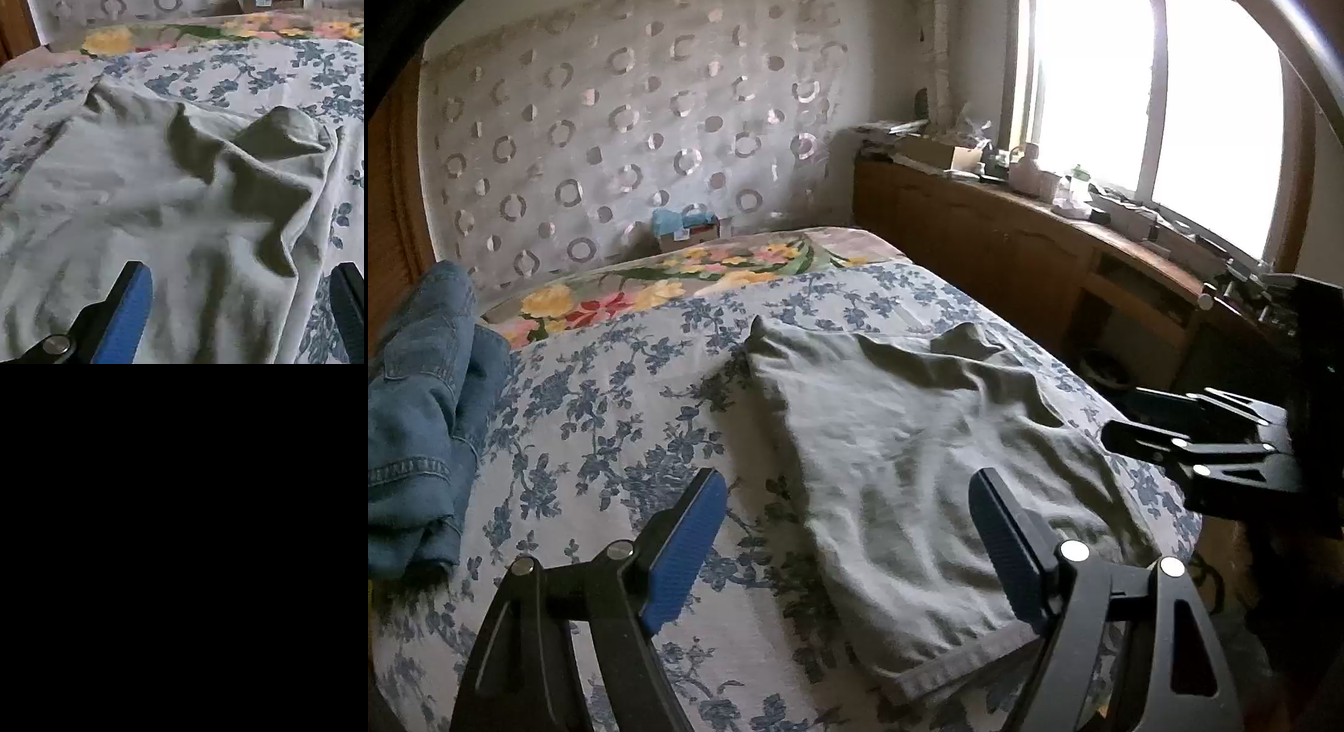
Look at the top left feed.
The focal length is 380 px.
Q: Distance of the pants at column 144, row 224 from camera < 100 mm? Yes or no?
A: No.
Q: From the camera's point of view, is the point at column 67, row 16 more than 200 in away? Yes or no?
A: No.
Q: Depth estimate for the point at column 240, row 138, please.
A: 28.2 cm.
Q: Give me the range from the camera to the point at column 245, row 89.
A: 39.6 cm.
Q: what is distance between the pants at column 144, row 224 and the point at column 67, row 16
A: 231.2 cm.
